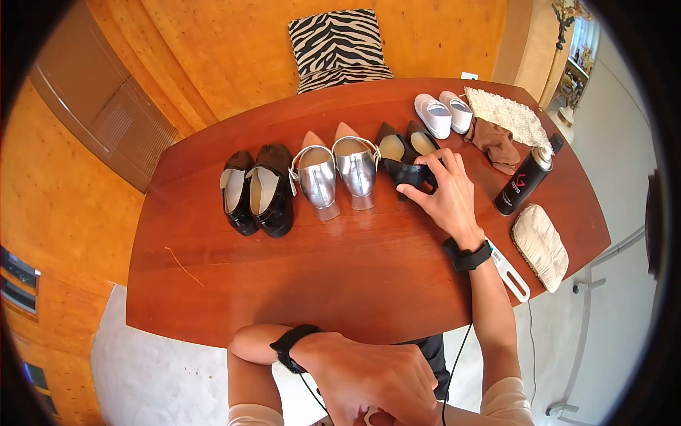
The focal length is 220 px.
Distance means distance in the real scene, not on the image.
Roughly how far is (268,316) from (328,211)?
0.796 ft

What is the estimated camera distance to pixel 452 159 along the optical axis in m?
0.290

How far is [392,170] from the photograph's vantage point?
372mm

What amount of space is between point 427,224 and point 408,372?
1.085 ft

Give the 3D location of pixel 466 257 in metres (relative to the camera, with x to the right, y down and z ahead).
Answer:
(0.209, 0.051, 0.283)

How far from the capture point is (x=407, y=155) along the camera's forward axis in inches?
17.58

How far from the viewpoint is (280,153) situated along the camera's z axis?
510 mm

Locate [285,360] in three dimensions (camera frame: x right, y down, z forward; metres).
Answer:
(-0.045, 0.143, 0.195)

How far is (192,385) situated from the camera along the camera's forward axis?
1.028 m

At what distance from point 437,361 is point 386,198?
422 mm

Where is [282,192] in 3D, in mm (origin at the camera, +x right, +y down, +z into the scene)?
(-96, -65, 441)

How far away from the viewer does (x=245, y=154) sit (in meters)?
0.541

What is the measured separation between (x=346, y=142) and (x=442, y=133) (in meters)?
0.245

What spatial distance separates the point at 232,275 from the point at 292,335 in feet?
0.902

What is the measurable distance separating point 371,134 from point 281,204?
0.928 ft

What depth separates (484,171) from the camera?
42.1 cm

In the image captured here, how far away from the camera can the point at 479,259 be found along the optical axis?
0.266 metres

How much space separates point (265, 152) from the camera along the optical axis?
1.656 feet
